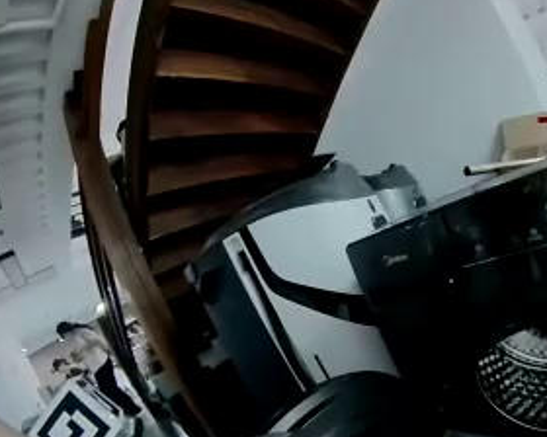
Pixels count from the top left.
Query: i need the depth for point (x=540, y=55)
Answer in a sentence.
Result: From the viewpoint of this photo, point (x=540, y=55) is 1.61 m away.
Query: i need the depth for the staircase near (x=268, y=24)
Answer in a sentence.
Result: From the viewpoint of this photo, the staircase near (x=268, y=24) is 1.42 m away.
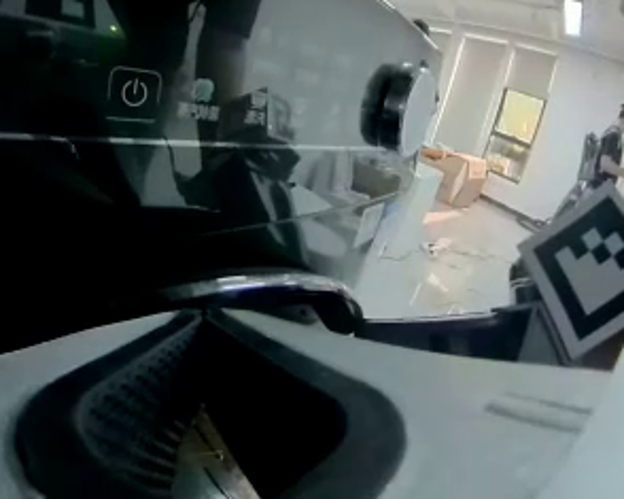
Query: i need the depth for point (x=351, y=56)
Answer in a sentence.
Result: From the viewpoint of this photo, point (x=351, y=56) is 0.16 m away.
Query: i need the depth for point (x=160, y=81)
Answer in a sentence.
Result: From the viewpoint of this photo, point (x=160, y=81) is 0.09 m away.
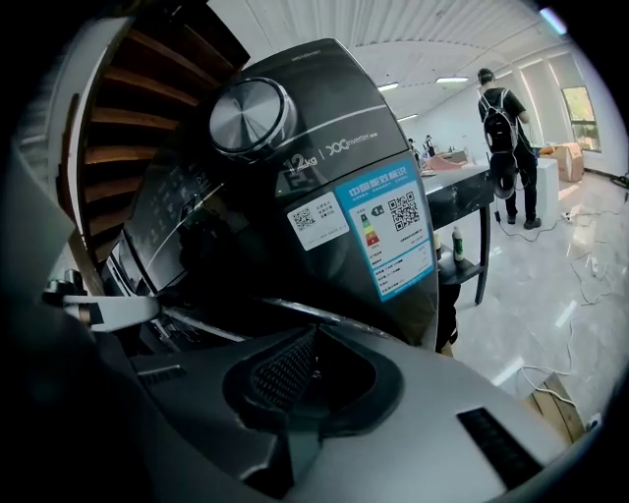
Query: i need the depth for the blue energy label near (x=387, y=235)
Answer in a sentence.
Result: From the viewpoint of this photo, the blue energy label near (x=387, y=235) is 0.11 m away.
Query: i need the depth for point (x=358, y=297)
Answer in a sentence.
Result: From the viewpoint of this photo, point (x=358, y=297) is 0.13 m away.
